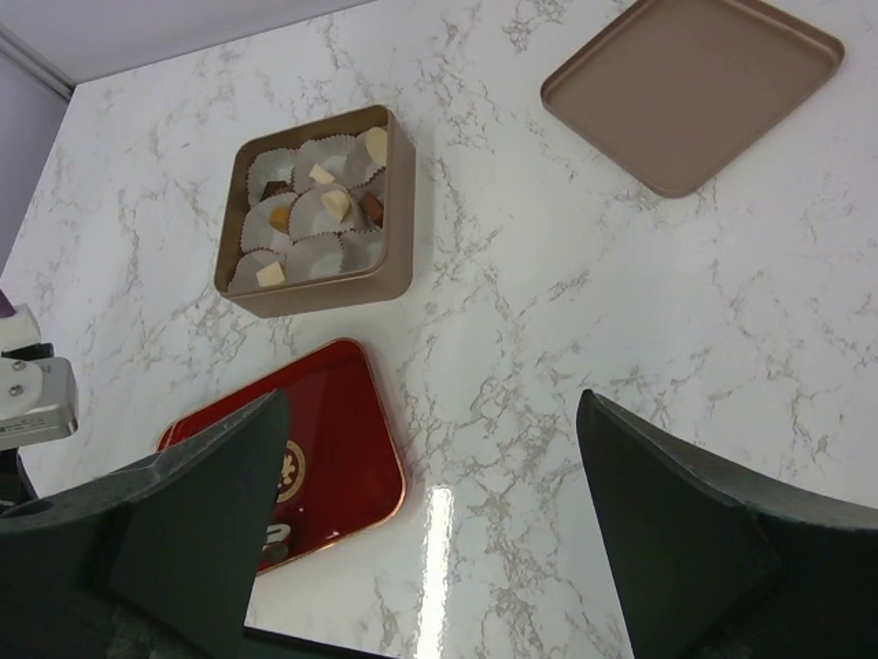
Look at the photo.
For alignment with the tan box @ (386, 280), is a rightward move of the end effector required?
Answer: no
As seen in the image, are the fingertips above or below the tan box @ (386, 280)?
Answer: below
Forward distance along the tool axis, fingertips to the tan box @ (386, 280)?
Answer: 26.2 cm
